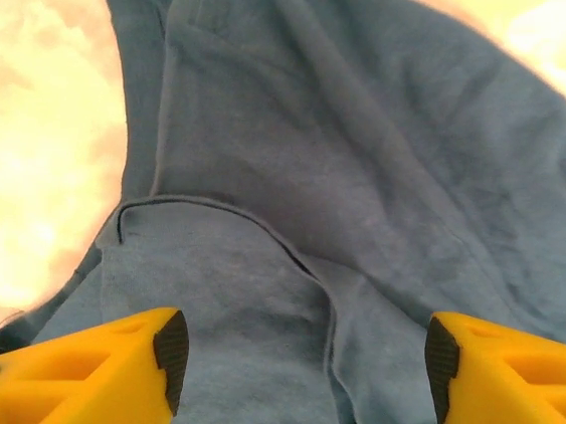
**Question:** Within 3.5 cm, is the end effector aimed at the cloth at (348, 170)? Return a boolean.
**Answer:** True

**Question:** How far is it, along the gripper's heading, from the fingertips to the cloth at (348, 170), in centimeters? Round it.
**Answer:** 8

